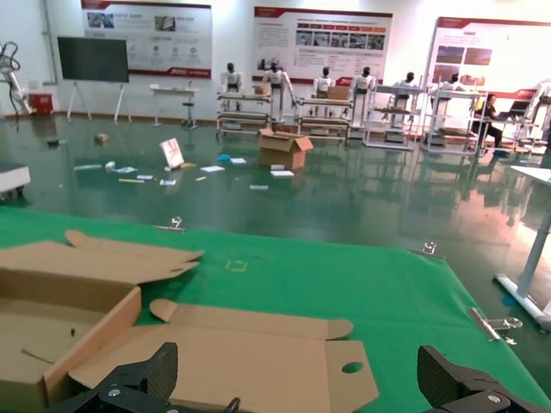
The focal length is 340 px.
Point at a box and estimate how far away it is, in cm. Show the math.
Location: (281, 148)
Edges: (259, 146), (304, 153)
Size in the image = √((304 − 259)² + (153 − 146)²) = 46 px
Real size ≈ 59.4 cm
Depth = focal length × real size / size in the image = 340 × 59.4 / 46 = 439.0 cm
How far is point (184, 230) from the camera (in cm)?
81.5
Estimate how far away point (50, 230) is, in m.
0.773
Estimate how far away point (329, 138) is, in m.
5.995
